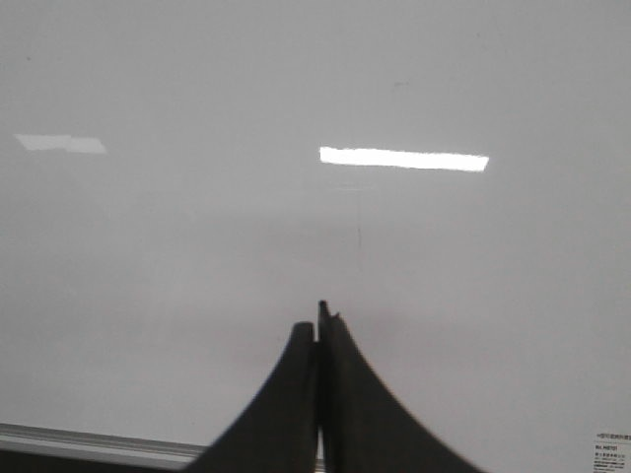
sideways alignment to the small label	189 mm to the right
the small label depth value	313 mm
